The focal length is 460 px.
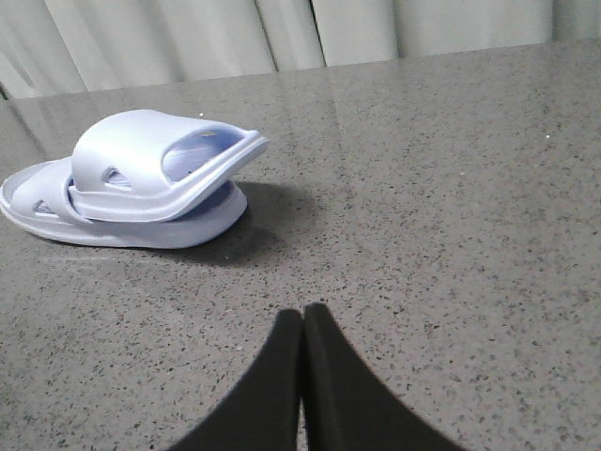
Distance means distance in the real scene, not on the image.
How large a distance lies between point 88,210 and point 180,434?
19.0 cm

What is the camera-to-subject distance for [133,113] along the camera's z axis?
0.34 metres

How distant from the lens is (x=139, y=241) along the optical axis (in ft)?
1.16

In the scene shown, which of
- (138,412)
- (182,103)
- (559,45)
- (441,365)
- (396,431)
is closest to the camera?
(396,431)

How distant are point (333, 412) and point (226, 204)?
280 mm

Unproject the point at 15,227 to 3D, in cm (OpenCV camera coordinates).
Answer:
(-28.0, 1.2, 45.0)

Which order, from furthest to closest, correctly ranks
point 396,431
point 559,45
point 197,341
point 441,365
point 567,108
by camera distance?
point 559,45
point 567,108
point 197,341
point 441,365
point 396,431

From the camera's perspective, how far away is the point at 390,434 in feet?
0.21

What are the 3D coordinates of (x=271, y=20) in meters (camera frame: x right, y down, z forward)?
(-0.042, -0.256, 0.604)

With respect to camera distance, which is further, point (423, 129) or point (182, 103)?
point (182, 103)

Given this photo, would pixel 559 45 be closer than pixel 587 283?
No

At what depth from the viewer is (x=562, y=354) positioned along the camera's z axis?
0.21m

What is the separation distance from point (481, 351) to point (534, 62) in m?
0.36

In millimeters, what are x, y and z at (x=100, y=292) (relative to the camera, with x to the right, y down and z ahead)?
(-148, 55, 335)

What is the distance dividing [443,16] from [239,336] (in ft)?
1.48

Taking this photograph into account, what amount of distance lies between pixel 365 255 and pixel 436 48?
1.200 feet

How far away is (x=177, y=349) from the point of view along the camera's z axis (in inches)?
10.72

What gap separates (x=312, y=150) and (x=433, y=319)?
0.23 m

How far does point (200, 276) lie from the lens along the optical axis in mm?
322

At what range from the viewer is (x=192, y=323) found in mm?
287

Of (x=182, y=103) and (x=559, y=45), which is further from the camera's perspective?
(x=182, y=103)

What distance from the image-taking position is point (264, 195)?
0.39 meters

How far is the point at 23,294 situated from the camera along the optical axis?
0.35m
